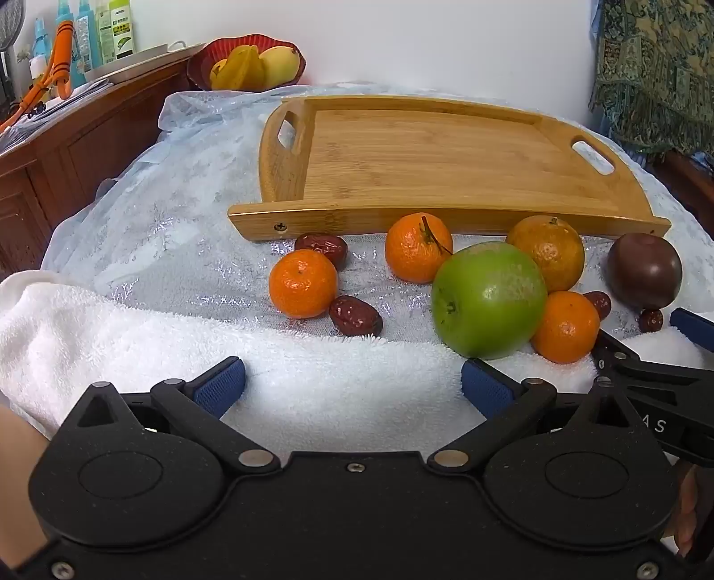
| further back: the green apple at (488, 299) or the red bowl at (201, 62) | The red bowl. |
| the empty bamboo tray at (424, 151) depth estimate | 0.293 m. |
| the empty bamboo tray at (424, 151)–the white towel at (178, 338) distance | 0.259 m. |
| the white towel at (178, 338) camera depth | 0.154 m. |
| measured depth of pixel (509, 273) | 0.139 m. |
